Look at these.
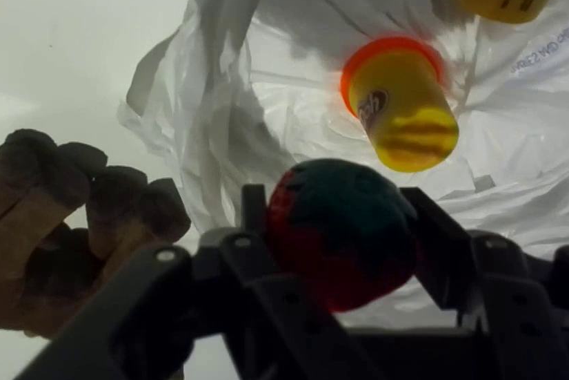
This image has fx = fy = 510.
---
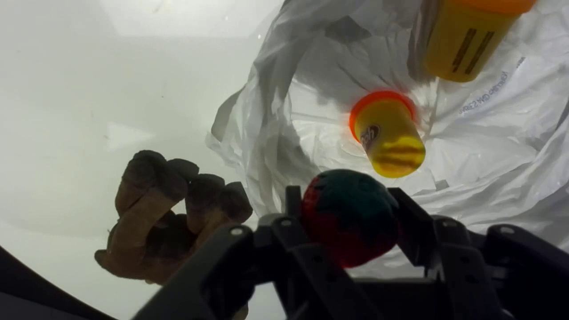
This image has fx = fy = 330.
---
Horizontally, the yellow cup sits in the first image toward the right.
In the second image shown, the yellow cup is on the right.
